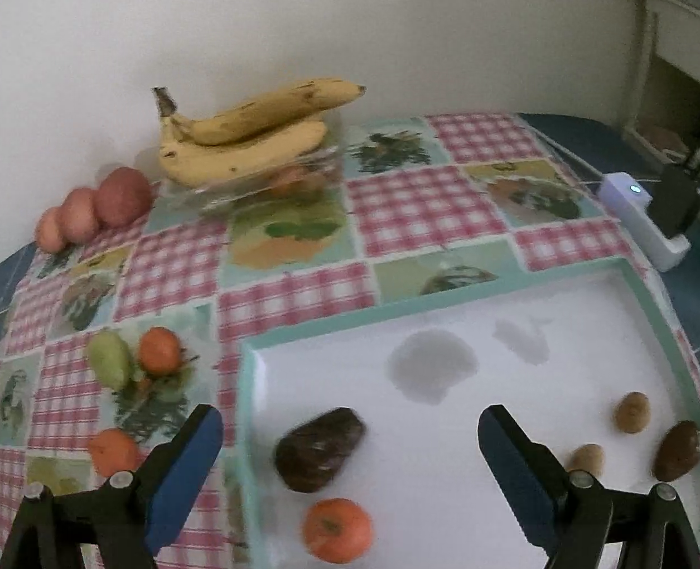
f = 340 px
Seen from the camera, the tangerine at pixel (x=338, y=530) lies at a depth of 13 cm.
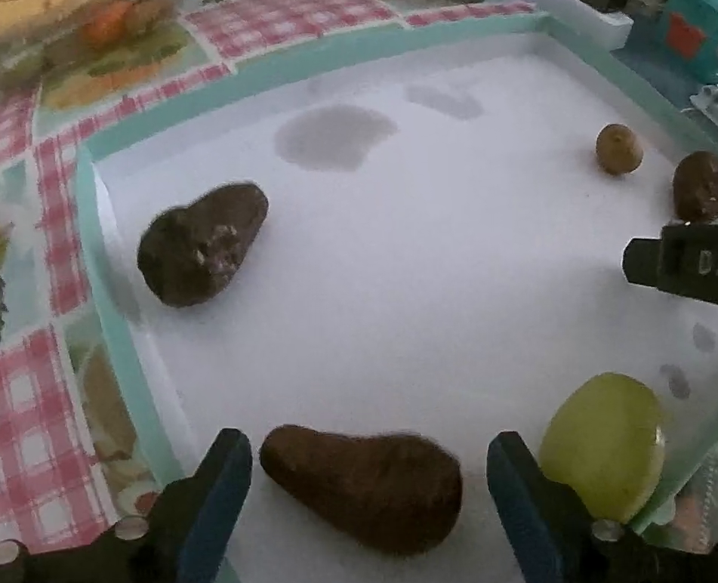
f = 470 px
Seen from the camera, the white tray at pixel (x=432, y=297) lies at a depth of 17 cm.
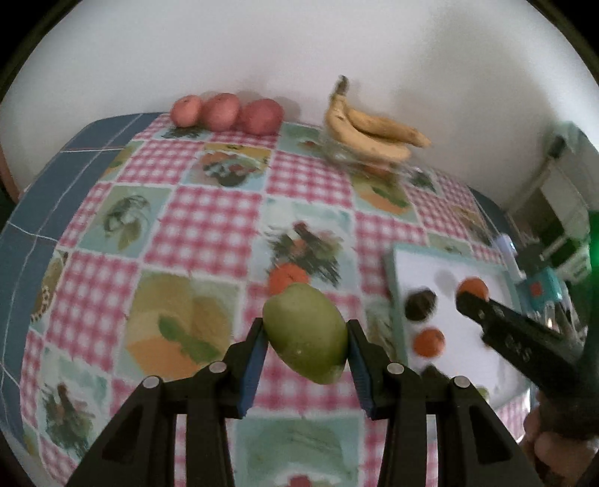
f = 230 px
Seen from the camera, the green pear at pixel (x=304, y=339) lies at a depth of 10 cm.
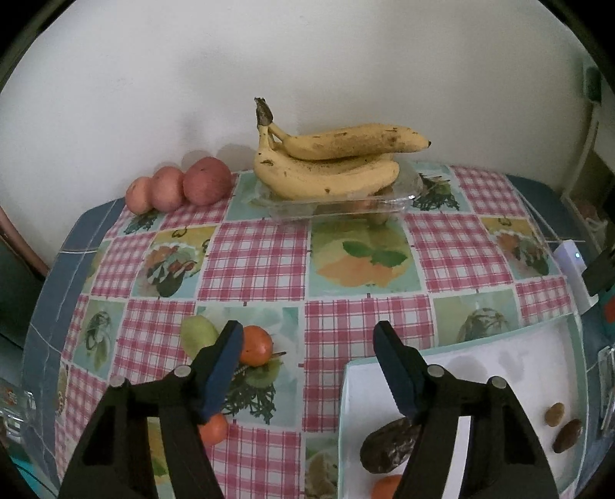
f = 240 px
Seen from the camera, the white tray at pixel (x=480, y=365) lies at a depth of 17 cm.
